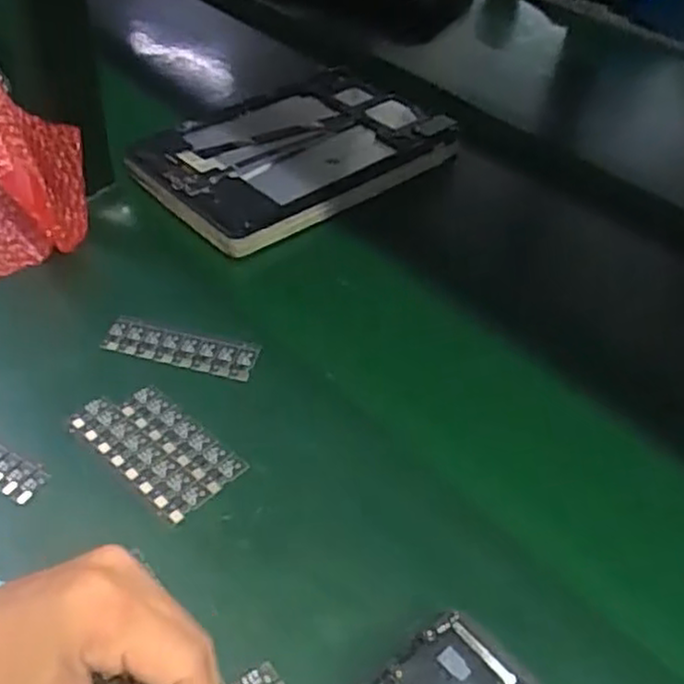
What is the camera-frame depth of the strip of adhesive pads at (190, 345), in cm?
45.0
